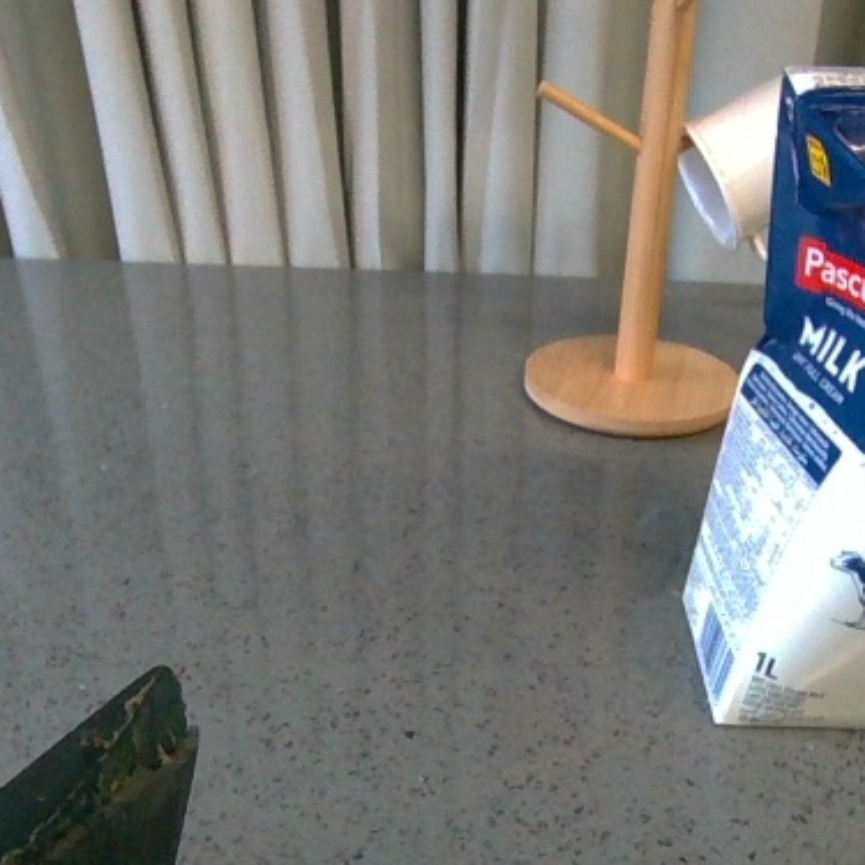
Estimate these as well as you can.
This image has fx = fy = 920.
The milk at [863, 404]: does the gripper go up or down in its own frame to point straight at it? down
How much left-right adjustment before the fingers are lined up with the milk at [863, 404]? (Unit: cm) right by 9.9
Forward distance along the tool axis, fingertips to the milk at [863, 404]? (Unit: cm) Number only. 15.2
